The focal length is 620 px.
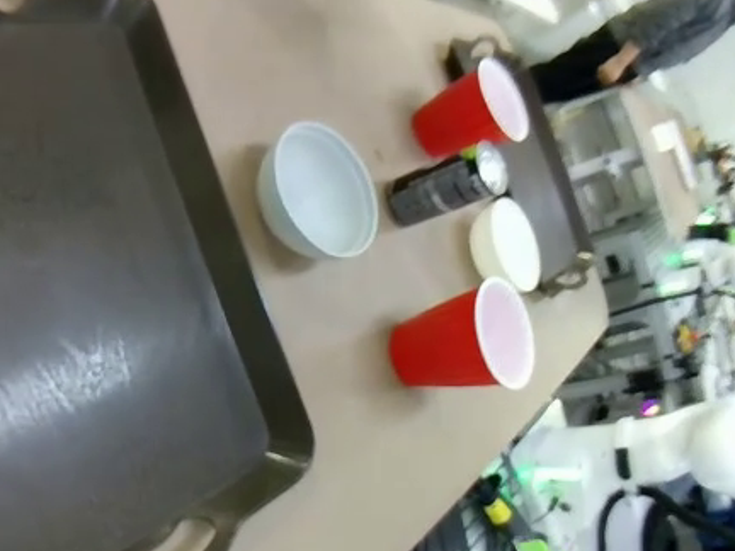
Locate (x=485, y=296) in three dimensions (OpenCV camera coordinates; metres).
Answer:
(0.112, 0.019, 0.578)

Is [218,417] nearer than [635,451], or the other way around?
[218,417]

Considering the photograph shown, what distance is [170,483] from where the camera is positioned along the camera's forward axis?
366 millimetres

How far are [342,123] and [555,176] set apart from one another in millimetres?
602

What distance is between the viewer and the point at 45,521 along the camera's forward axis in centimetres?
29.1

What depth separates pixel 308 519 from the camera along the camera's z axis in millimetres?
482

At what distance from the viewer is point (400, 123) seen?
31.09 inches

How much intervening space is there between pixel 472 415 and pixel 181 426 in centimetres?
45.1

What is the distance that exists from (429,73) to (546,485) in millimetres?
797

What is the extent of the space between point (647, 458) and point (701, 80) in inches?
157.15

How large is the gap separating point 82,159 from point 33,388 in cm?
15.3

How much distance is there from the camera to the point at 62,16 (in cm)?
37.1

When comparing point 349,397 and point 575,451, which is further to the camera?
point 575,451

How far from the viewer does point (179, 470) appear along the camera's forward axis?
0.375 metres

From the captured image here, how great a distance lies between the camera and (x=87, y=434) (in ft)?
1.073

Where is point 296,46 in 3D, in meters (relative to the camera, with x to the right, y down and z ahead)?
(-0.072, -0.251, 0.641)

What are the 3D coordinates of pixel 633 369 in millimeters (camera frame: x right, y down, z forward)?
(1850, 610, 3970)

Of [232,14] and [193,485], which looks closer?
[193,485]

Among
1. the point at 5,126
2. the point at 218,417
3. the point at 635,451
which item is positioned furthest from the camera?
the point at 635,451

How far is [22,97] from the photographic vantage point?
33.8cm

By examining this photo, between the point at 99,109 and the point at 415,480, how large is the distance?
0.467 m

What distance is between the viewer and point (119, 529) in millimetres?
328

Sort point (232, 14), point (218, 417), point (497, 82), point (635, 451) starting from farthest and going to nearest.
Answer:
point (635, 451) > point (497, 82) > point (232, 14) > point (218, 417)
